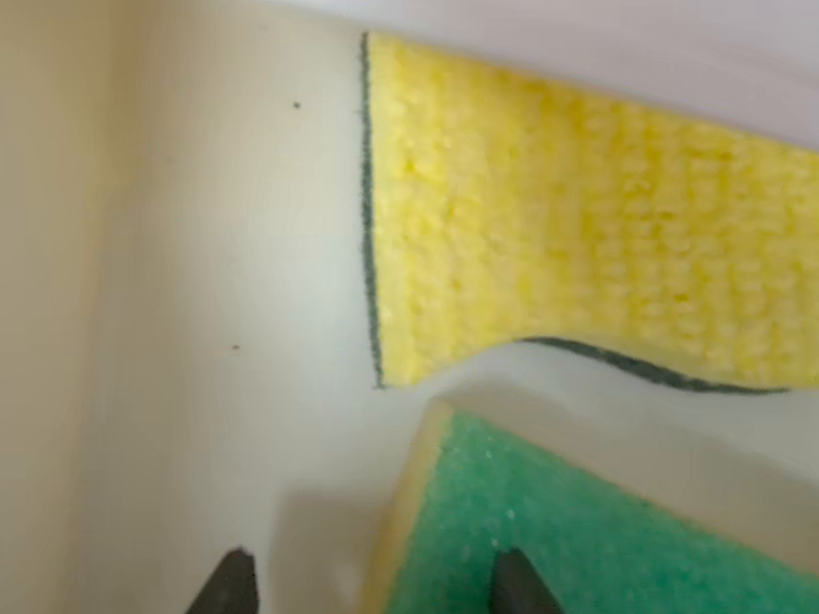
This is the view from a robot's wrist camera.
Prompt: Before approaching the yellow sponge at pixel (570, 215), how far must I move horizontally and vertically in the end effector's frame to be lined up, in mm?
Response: It's 34 millimeters right and 49 millimeters up in the gripper's frame.

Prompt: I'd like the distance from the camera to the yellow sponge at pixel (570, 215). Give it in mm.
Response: 100 millimeters.

